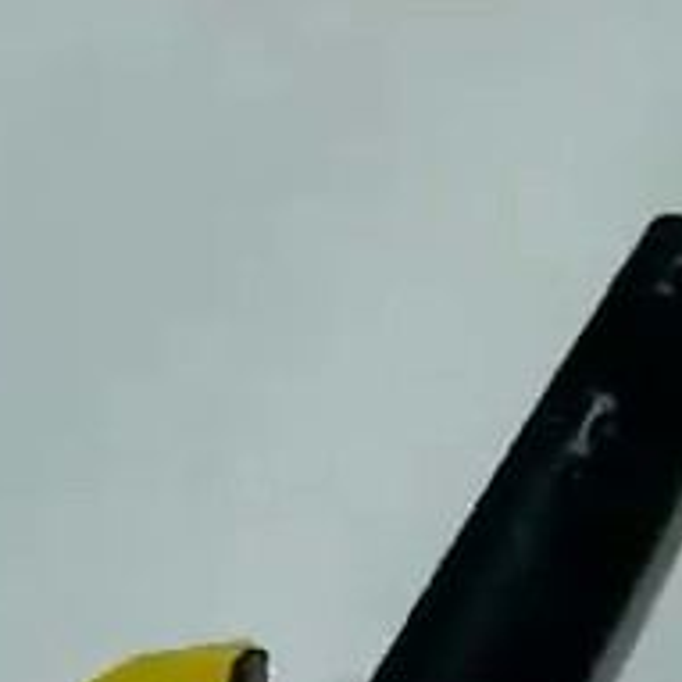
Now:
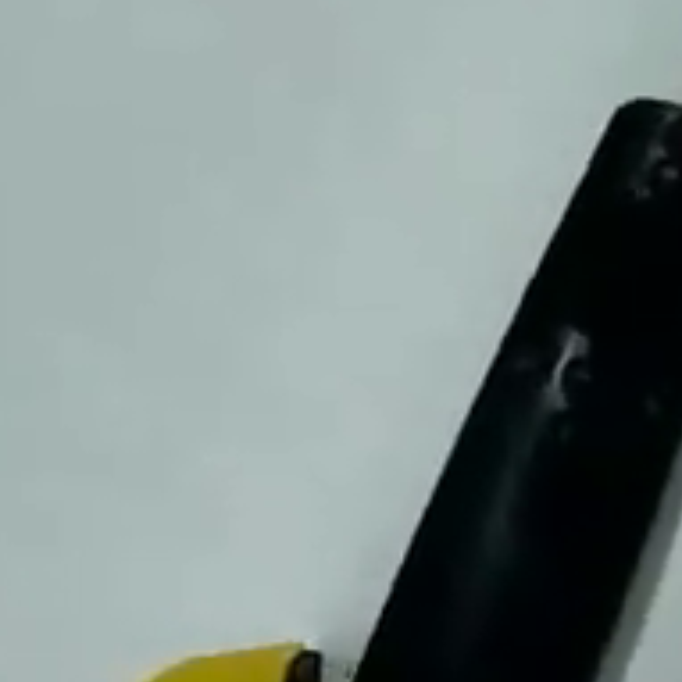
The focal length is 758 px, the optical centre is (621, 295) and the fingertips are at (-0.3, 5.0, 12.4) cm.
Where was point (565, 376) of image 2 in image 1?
[592, 429]
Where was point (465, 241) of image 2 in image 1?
[507, 313]
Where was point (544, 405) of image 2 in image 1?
[567, 452]
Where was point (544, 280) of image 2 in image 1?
[578, 355]
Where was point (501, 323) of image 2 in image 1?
[532, 383]
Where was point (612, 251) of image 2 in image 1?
[636, 335]
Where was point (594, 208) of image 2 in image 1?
[625, 300]
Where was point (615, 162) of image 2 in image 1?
[646, 265]
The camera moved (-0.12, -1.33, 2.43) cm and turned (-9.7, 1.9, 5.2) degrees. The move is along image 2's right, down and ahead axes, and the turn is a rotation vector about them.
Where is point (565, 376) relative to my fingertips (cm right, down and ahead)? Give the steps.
Same point in image 1: (592, 429)
Lens distortion: small
Corrected for the turn = (592, 429) rotated by (9.7, -1.9, -5.2) degrees = (574, 303)
Disparity in y = 303 − 376 = -73 px
Pixels from centre = 303 − 295 = 8 px
Depth = (focal length × move down − pixels from centre × move ahead) / disparity = (758 × (-1.33) − 8 × 2.43) / (-73) = (-1008.14 − 19.44) / (-73) = -1027.58 / (-73) = 14.1 cm
Right of the camera = (x − centre x) × depth / focal length = (565 − 621) × 14.1 / 758 = -1.0 cm
Down from the camera = (y − centre y) × depth / focal length = (376 − 295) × 14.1 / 758 = 1.5 cm
From the fingertips = (right, down, depth) − fingertips = (-1.0, 1.5, 14.1) − (-0.3, 5.0, 12.4) = (-0.7, -3.5, 1.7) cm
Between the fingers? no
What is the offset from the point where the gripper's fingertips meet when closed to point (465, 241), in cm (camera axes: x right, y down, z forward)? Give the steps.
Same point in image 1: (507, 313)
Lens distortion: small
Corrected for the turn = (507, 313) rotated by (9.7, -1.9, -5.2) degrees = (476, 195)
Disparity in y = 195 − 241 = -46 px
Pixels from centre = 195 − 295 = -100 px
Depth = (focal length × move down − pixels from centre × move ahead) / disparity = (758 × (-1.33) − (-100) × 2.43) / (-46) = (-1008.14 − (-243)) / (-46) = -765.14 / (-46) = 16.6 cm
Right of the camera = (x − centre x) × depth / focal length = (465 − 621) × 16.6 / 758 = -3.4 cm
Down from the camera = (y − centre y) × depth / focal length = (241 − 295) × 16.6 / 758 = -1.2 cm
From the fingertips = (right, down, depth) − fingertips = (-3.4, -1.2, 16.6) − (-0.3, 5.0, 12.4) = (-3.1, -6.2, 4.2) cm
Between the fingers? no
